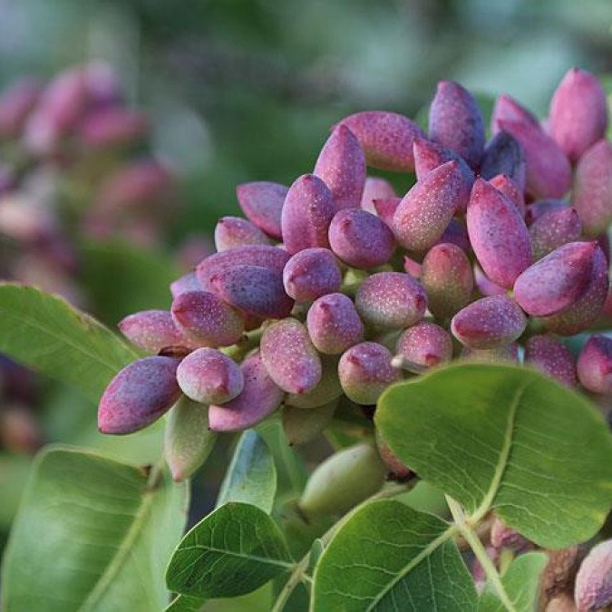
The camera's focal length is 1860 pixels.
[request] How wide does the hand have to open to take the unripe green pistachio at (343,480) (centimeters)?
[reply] 1.2 cm.
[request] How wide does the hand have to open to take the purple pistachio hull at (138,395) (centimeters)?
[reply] 1.2 cm.
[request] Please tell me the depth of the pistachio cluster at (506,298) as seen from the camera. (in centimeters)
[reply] 38.3 cm.
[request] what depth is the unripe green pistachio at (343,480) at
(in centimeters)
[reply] 41.3 cm.
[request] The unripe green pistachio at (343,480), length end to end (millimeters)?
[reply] 21 mm.
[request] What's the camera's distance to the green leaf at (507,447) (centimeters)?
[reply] 36.7 cm.
